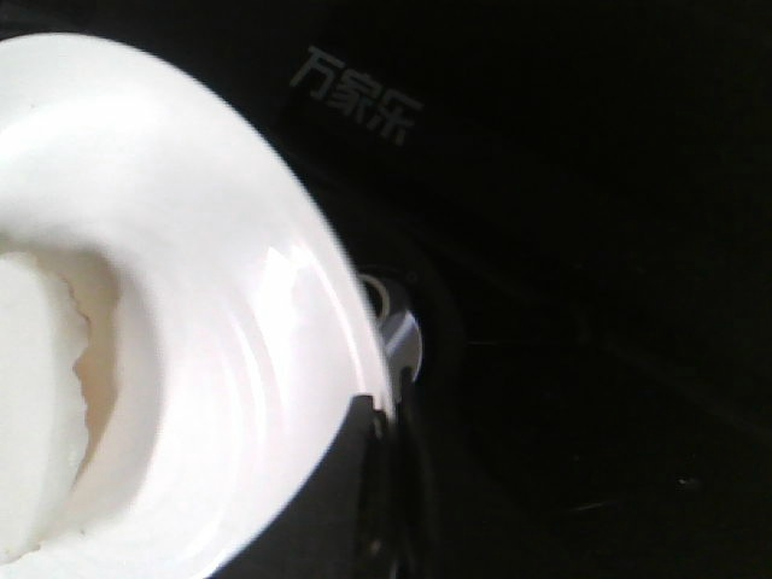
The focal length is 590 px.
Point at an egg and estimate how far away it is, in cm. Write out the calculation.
Pixel: (44, 332)
Opposite edges: (44, 270), (44, 533)
Size in the image = 533 - 270 = 263 px
Physical size ≈ 6.9 cm
Distance = focal length * physical size / size in the image = 590 * 6.9 / 263 = 15.5 cm
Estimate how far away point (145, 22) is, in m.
0.217
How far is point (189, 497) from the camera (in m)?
0.151
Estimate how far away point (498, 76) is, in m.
0.183
